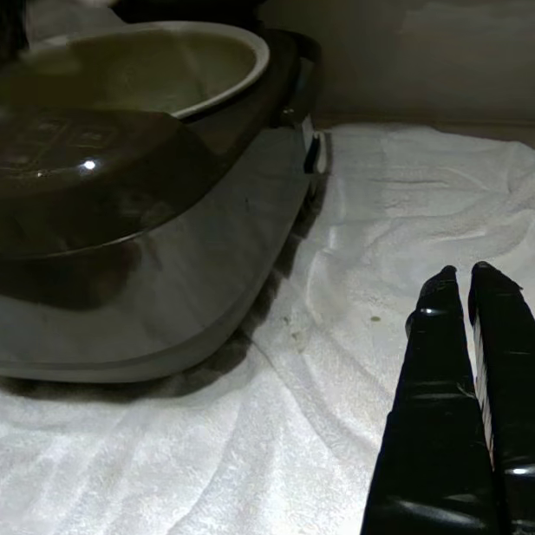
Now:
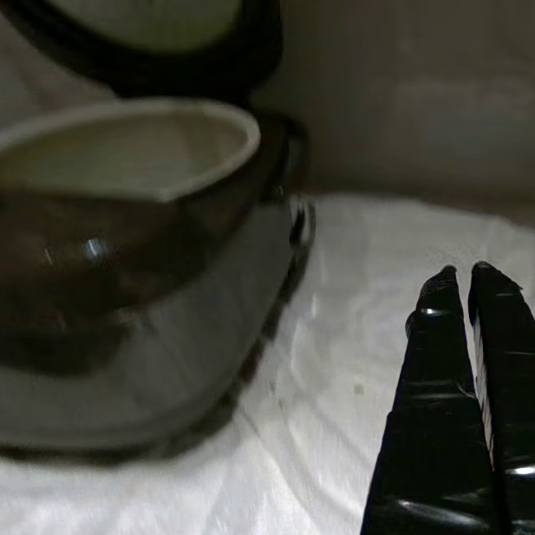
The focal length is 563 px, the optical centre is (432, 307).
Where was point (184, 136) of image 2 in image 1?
[183, 64]
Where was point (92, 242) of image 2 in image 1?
[87, 162]
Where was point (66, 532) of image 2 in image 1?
[82, 467]
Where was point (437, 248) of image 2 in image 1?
[455, 175]
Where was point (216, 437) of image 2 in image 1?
[230, 372]
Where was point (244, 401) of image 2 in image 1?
[258, 335]
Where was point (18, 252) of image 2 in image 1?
[5, 170]
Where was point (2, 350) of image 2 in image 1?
[0, 278]
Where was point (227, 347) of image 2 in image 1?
[237, 275]
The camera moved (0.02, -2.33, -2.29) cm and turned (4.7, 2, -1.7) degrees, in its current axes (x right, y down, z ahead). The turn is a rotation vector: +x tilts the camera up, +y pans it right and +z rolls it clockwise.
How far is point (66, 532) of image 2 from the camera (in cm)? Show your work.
Match in image 1: (82, 467)
Lens distortion: too large to triangulate
Depth by eye ≈ 37.3 cm
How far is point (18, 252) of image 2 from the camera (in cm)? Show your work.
Match in image 1: (5, 170)
Lens distortion: too large to triangulate
Depth by eye ≈ 30.1 cm
